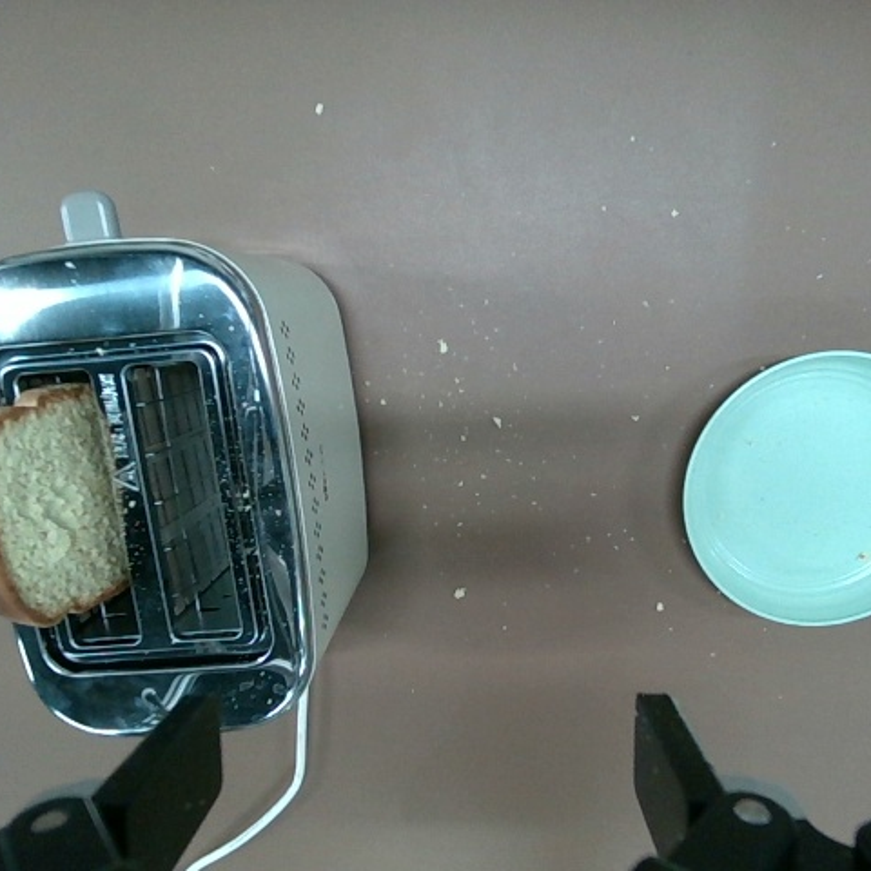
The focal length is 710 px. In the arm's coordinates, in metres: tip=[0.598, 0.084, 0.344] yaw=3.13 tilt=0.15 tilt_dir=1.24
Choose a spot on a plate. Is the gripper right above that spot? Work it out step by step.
Plate: pixel (828, 476)
Going straight down, the gripper lands at: (481, 419)
Gap right in the image: about 0.248 m
Gap up in the image: about -0.045 m
Image right, in the arm's axes = (cos(yaw), sin(yaw)) = (cos(3.13), sin(3.13)) = (-1.000, 0.012)
Image up, in the arm's axes = (-sin(yaw), cos(yaw)) = (-0.012, -1.000)
Move = gap right * image right + gap up * image up = 0.248 * (-1.000, 0.012) + (-0.045) * (-0.012, -1.000) = (-0.247, 0.048) m
Goal = tip + move = (0.598, 0.084) + (-0.247, 0.048) = (0.351, 0.132) m
Length of the move = sqrt((-0.247)^2 + 0.048^2) = 0.252 m
Lined up (within 0.02 m)? 0.252 >= 0.02, so no
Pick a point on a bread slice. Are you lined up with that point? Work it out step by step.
Bread slice: pixel (35, 498)
Going straight down, the gripper lands at: (481, 419)
Gap right in the image: about -0.190 m
Gap up in the image: about 0.009 m (as if seen from straight overhead; perspective puts the point's pixel below the landing spot)
Image right, in the arm's axes = (cos(yaw), sin(yaw)) = (cos(3.13), sin(3.13)) = (-1.000, 0.012)
Image up, in the arm's axes = (-sin(yaw), cos(yaw)) = (-0.012, -1.000)
Move = gap right * image right + gap up * image up = -0.190 * (-1.000, 0.012) + 0.009 * (-0.012, -1.000) = (0.190, -0.011) m
Goal = tip + move = (0.598, 0.084) + (0.190, -0.011) = (0.788, 0.073) m
Length of the move = sqrt(0.190^2 + (-0.011)^2) = 0.190 m
Lined up (within 0.02 m)? 0.190 >= 0.02, so no
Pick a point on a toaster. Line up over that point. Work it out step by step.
Toaster: pixel (211, 352)
Going straight down, the gripper lands at: (481, 419)
Gap right in the image: about -0.116 m
Gap up in the image: about 0.068 m
Image right, in the arm's axes = (cos(yaw), sin(yaw)) = (cos(3.13), sin(3.13)) = (-1.000, 0.012)
Image up, in the arm's axes = (-sin(yaw), cos(yaw)) = (-0.012, -1.000)
Move = gap right * image right + gap up * image up = -0.116 * (-1.000, 0.012) + 0.068 * (-0.012, -1.000) = (0.115, -0.069) m
Goal = tip + move = (0.598, 0.084) + (0.115, -0.069) = (0.713, 0.015) m
Length of the move = sqrt(0.115^2 + (-0.069)^2) = 0.134 m
Lined up before moving (within 0.02 m)? 0.134 >= 0.02, so no
